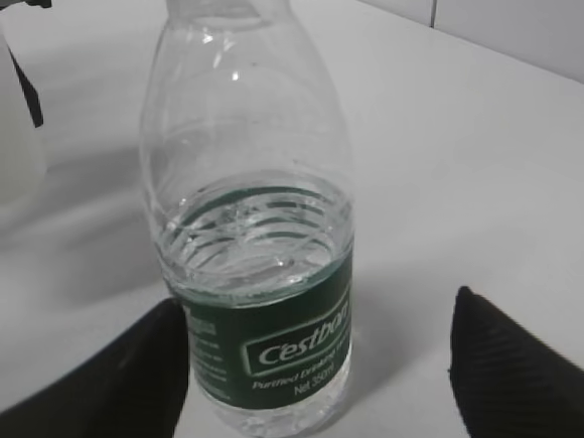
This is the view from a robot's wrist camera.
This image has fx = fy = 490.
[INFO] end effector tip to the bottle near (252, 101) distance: 14 in
